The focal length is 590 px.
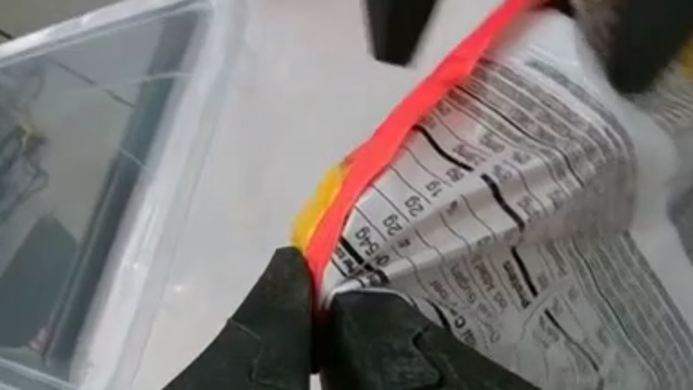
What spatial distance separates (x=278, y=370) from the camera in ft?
0.207

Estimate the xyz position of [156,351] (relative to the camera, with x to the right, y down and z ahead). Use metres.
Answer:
(-0.121, 0.100, 0.362)

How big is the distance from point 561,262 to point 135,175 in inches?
15.38

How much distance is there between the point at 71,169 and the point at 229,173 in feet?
0.385

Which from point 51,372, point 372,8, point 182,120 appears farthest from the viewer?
point 51,372

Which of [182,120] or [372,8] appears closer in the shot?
[372,8]

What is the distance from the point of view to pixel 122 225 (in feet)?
1.412

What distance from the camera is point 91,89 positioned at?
0.325 m

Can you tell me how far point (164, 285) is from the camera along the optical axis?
0.181m

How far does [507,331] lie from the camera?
102mm

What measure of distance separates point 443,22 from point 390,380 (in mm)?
328

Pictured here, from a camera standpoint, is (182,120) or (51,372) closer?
(182,120)

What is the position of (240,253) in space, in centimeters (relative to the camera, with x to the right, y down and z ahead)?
(-6.7, 3.6, 36.4)

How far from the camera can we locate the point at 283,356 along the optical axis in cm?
6.6

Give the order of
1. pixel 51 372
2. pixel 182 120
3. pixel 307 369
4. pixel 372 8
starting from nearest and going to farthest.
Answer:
pixel 307 369
pixel 372 8
pixel 182 120
pixel 51 372

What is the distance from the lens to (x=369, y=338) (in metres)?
0.073

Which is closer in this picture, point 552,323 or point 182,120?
point 552,323

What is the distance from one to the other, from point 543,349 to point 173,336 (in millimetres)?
301

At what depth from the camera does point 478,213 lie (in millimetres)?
99

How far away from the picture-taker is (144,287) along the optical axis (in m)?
0.177

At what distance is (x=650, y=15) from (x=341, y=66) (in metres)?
0.306

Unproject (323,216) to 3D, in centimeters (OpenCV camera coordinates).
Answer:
(-0.4, 0.4, 9.7)
